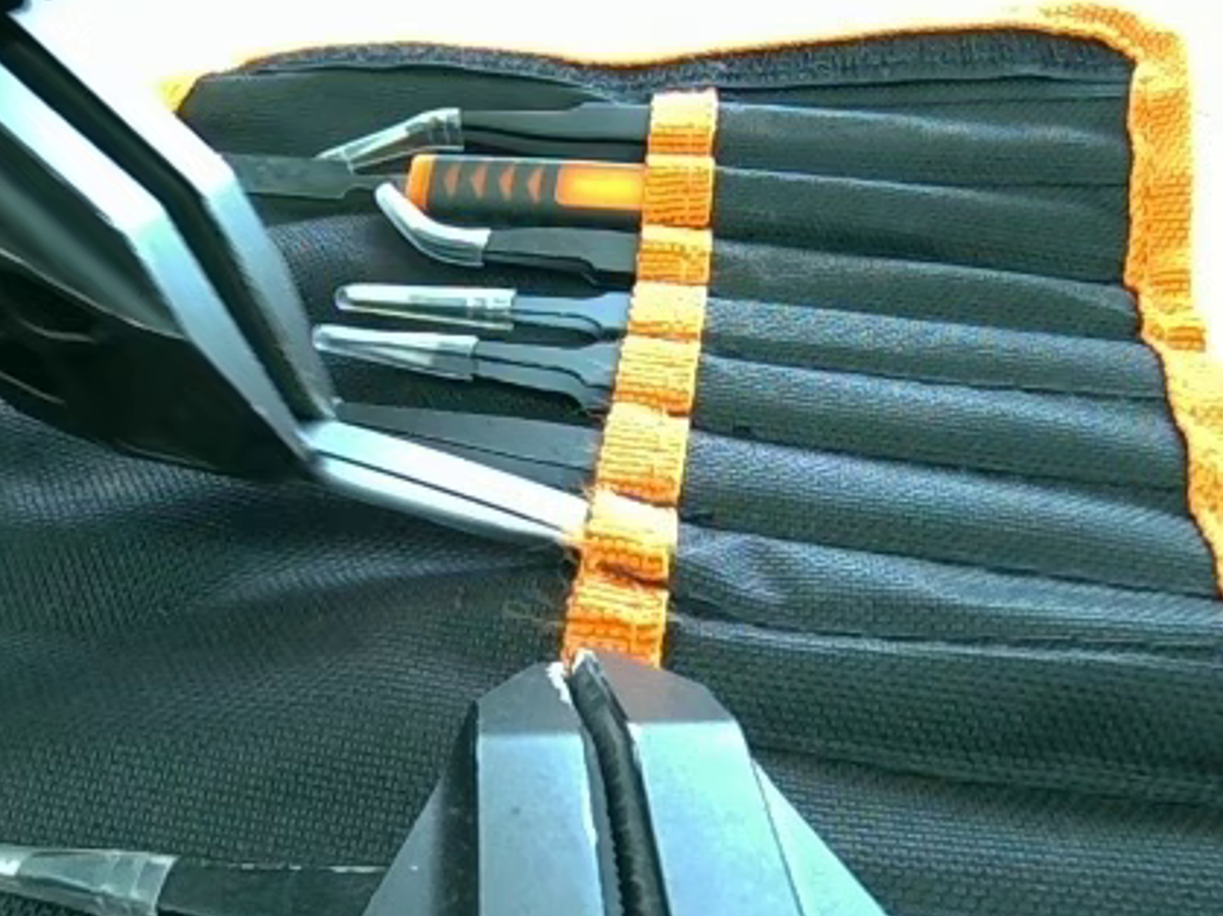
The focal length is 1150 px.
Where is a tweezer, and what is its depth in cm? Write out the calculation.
Pixel: (591, 129)
Edge pixels: (365, 136), (646, 130)
Span in the image = √((646 - 365)² + (136 - 130)²) = 281 px
Physical span ≈ 4.8 cm
Distance from the camera = focal length × physical span / span in the image = 1150 × 4.8 / 281 = 19.6 cm
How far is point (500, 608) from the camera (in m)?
0.13
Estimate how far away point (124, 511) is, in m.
0.14
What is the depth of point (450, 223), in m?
0.18
